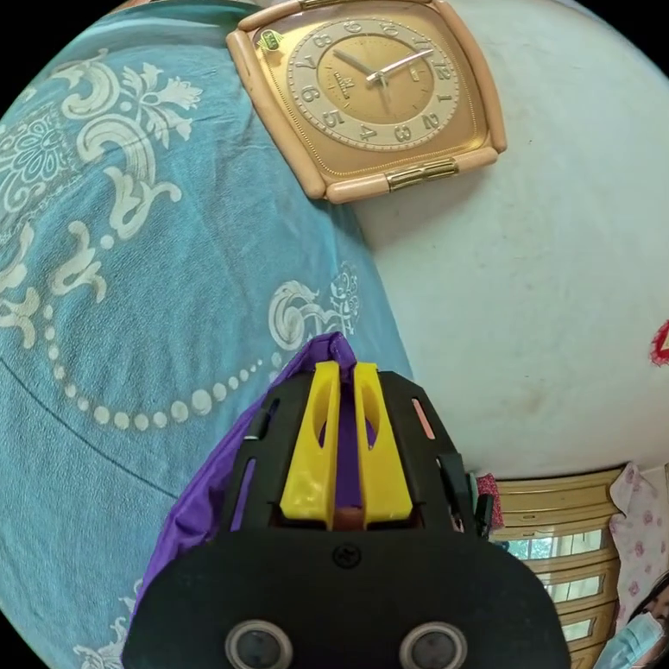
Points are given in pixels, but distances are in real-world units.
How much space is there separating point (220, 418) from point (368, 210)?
1.796 feet

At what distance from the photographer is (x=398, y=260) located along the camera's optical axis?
62.4 centimetres

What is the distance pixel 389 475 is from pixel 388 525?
0.62 inches

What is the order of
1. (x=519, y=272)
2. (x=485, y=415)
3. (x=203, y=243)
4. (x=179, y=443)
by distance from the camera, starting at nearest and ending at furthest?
(x=179, y=443) → (x=203, y=243) → (x=519, y=272) → (x=485, y=415)

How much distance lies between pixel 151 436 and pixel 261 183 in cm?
32.6

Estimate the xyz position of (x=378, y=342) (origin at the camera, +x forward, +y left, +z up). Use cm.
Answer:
(58.8, -10.7, -1.8)

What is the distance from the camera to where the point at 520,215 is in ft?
1.437

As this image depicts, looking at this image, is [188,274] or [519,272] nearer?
[188,274]

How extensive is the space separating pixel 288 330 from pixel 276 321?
0.024 m

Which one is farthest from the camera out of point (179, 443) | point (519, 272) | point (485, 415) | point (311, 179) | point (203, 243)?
point (485, 415)

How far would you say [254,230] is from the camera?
284mm

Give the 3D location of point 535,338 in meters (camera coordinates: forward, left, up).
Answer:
(0.632, -0.658, 0.013)

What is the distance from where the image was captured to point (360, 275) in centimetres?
54.2

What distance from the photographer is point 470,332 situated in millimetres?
705

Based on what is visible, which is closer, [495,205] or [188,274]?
[188,274]

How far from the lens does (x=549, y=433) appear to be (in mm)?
930

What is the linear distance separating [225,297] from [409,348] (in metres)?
0.700

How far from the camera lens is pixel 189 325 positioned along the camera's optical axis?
0.656ft

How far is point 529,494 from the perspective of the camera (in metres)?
1.268

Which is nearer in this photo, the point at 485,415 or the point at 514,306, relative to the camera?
the point at 514,306

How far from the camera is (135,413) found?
0.467 ft

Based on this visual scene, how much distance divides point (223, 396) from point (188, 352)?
5.6 cm

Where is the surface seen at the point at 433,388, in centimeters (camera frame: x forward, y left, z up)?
(93.9, -41.5, -21.8)
